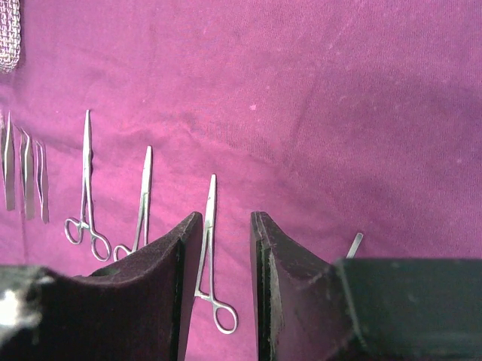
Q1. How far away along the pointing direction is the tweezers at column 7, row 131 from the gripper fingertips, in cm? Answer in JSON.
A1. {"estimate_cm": 18.7}

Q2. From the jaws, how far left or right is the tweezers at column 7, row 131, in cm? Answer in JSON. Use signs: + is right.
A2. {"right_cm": -26.2}

